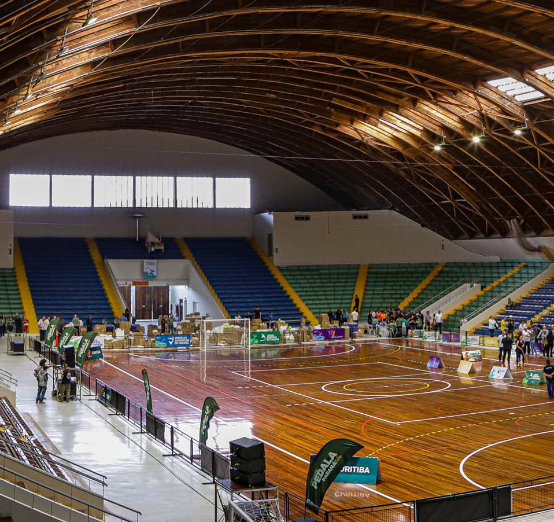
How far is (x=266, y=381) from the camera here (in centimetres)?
3846

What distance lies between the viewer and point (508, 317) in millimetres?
57200

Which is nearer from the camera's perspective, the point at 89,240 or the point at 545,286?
the point at 545,286

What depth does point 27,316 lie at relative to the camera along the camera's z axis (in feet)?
200

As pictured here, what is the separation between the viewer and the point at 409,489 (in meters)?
18.9

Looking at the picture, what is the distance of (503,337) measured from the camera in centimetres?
4435

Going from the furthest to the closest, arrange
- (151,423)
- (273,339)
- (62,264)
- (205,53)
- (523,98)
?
(62,264)
(273,339)
(523,98)
(205,53)
(151,423)

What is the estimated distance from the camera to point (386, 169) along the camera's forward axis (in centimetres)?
6534

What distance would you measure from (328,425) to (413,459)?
553 cm

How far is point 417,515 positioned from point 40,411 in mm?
19201

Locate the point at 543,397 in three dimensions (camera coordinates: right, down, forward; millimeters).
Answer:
(10255, 5196, 32411)

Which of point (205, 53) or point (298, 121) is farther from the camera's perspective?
point (298, 121)

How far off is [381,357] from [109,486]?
30901 mm

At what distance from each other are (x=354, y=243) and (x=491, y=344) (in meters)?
24.3

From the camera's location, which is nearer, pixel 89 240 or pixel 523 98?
pixel 523 98

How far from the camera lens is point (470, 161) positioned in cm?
5723

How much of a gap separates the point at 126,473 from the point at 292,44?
25507mm

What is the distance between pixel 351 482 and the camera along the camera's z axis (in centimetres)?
1960

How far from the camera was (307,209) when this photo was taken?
75.8 meters

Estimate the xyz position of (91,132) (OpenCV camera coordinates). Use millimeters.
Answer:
(-13579, -9274, 69428)

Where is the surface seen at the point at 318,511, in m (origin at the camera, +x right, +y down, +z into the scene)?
(0.73, 4.54, 15.46)

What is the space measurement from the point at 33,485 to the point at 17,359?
36.9 metres

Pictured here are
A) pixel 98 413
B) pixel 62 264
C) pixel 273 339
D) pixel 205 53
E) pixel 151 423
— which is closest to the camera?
pixel 151 423
